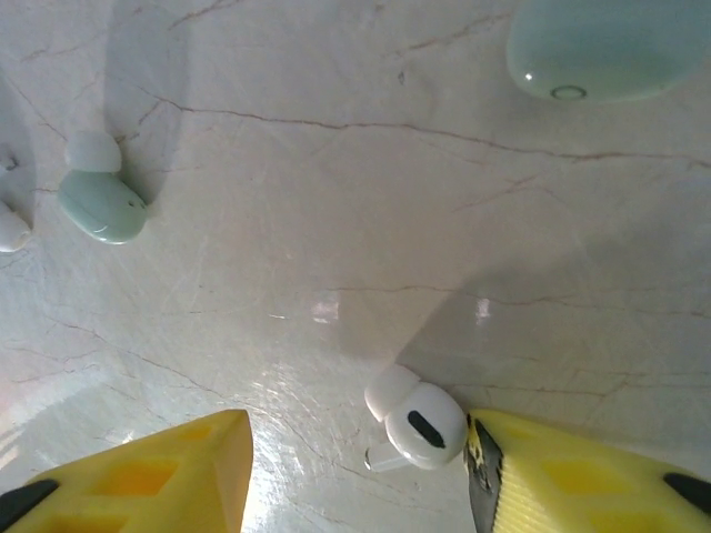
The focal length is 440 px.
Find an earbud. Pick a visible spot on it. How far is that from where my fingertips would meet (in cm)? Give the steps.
Where the fingertips would meet: at (357, 432), depth ≈ 9.3 cm
Earbud: at (420, 424), depth ≈ 8.9 cm
Ahead = object depth - fingertip depth = 8.9 - 9.3 = -0.4 cm
Right of the fingertips ≈ 1.3 cm
Down from the fingertips ≈ -0.3 cm
Straight-line distance = sqrt(ahead^2 + right^2 + down^2) = sqrt((-0.4)^2 + 1.3^2 + (-0.3)^2) = 1.4 cm
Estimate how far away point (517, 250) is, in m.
0.075
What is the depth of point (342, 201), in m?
0.086
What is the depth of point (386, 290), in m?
0.090
